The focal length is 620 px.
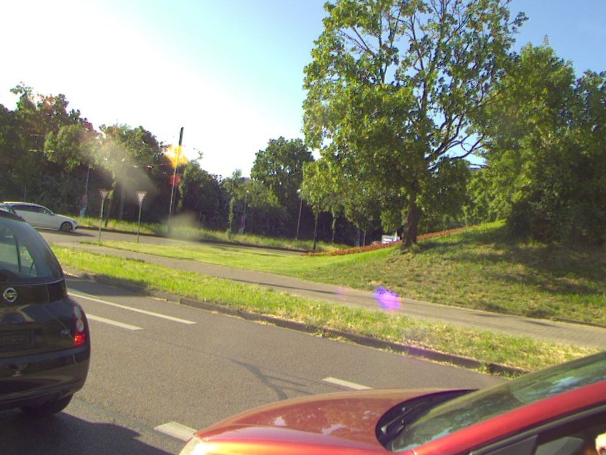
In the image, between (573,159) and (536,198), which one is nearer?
(573,159)

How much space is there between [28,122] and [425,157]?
6525 centimetres

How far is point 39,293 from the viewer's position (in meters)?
3.90

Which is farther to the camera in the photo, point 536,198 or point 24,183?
point 24,183

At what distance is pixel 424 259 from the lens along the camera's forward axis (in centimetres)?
2292

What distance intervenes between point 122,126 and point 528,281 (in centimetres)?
3474

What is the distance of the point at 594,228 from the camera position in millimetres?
20560

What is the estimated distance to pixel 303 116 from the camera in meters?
22.3

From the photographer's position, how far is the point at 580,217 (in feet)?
66.9

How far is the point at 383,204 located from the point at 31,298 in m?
39.0

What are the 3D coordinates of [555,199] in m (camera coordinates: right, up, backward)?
(8.51, 0.88, -21.75)

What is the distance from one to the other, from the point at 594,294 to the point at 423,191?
19.8 ft

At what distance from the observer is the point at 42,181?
72227 millimetres

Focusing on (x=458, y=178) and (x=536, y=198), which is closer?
(x=458, y=178)

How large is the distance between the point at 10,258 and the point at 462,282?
17.2 meters

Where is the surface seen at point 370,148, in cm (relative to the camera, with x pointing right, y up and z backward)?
(244, 283, -2318)

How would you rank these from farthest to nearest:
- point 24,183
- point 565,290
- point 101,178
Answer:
point 101,178
point 24,183
point 565,290

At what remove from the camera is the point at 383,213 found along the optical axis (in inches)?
1804

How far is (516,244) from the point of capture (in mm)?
22373

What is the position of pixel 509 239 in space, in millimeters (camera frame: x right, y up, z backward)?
(7460, -424, -23169)

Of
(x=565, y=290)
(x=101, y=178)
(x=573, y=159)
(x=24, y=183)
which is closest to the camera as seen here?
(x=565, y=290)

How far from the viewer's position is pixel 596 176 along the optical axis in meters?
20.8

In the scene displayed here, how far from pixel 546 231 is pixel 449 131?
209 inches
